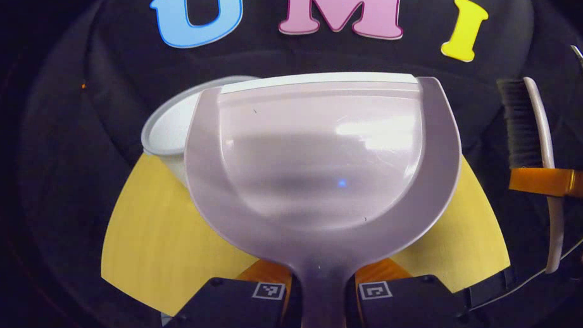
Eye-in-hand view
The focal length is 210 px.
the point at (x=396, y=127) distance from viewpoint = 0.128 metres
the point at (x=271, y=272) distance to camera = 0.098 metres
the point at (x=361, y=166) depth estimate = 0.132 metres
